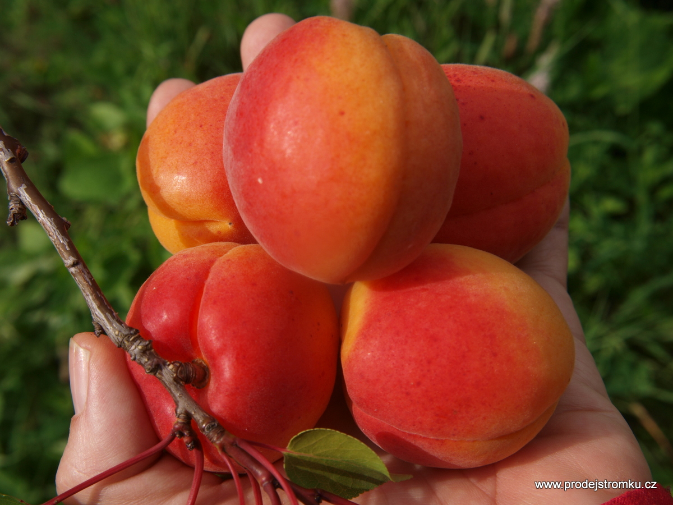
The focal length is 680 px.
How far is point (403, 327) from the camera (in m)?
0.156
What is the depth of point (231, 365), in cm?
15.5
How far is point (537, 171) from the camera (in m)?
0.178
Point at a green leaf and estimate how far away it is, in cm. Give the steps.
Position in the image: (335, 463)
Edge pixels: (284, 452), (409, 478)
Apparent size = √((409 − 284)² + (478 − 452)²) = 128 px
True size ≈ 2.8 cm
Distance = focal length × true size ÷ apparent size = 680 × 2.8 ÷ 128 = 14.9 cm
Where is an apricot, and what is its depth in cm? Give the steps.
Position in the image: (342, 149)
Edge pixels: (332, 18), (350, 279)
Apparent size = √((350 − 332)² + (279 − 18)²) = 262 px
True size ≈ 5.4 cm
Distance = focal length × true size ÷ apparent size = 680 × 5.4 ÷ 262 = 14.0 cm
